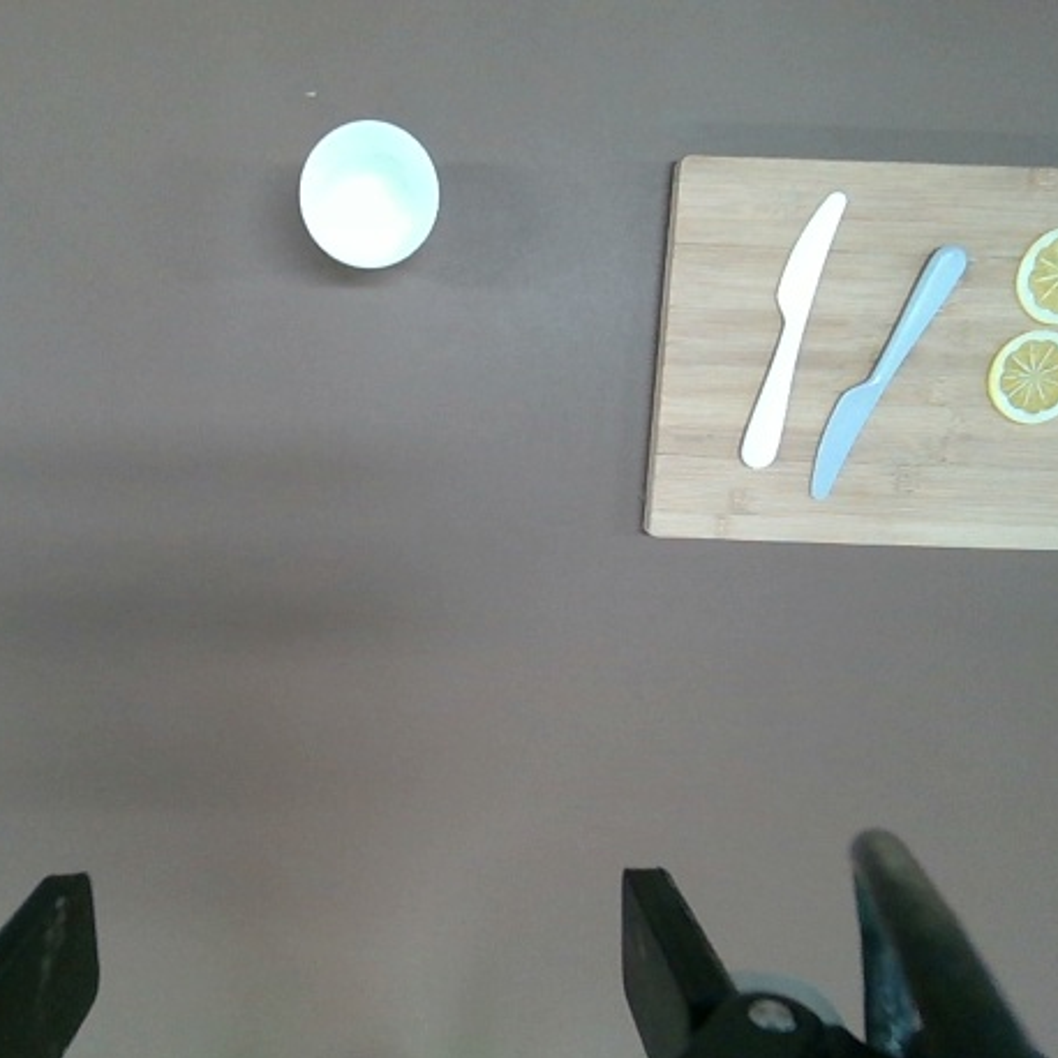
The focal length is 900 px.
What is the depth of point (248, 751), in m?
0.642
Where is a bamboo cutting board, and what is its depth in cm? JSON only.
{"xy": [943, 472], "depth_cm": 58.3}
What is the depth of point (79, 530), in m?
0.609
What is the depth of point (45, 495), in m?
0.605
